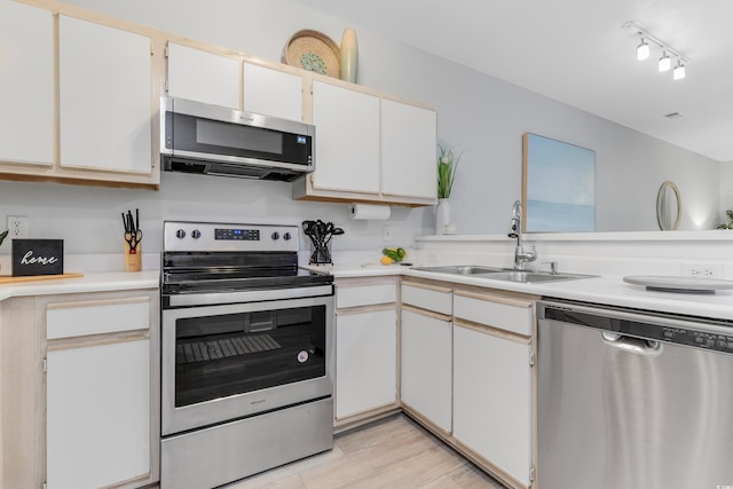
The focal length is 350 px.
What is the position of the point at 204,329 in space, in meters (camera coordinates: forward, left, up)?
(1.54, 0.72, -0.37)

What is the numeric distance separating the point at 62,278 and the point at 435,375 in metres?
1.82

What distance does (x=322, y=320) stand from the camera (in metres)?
1.81

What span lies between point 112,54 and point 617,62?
3860 millimetres

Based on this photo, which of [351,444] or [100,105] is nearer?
[100,105]

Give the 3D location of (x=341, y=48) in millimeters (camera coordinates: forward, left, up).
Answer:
(2418, 170, 1352)

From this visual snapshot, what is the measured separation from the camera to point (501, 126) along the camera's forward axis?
3.49 meters

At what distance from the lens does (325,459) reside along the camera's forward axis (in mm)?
1768

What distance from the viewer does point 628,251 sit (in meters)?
1.59

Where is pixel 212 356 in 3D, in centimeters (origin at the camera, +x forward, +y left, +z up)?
(156, 69, -50)

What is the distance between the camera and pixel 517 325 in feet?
4.70

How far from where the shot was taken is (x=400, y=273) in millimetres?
2129

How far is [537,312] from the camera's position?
4.50 ft

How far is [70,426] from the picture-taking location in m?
1.34

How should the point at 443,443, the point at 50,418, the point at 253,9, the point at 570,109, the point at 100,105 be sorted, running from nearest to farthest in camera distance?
the point at 50,418, the point at 100,105, the point at 443,443, the point at 253,9, the point at 570,109

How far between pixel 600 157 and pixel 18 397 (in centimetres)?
546

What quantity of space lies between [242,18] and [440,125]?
173 cm

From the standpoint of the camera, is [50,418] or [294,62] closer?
[50,418]

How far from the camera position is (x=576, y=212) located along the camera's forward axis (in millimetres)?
3971

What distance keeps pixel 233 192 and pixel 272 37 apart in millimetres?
1079

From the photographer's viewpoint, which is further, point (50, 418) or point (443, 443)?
point (443, 443)

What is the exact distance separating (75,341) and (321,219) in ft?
4.93

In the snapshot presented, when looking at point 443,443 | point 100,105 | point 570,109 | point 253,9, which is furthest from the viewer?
point 570,109
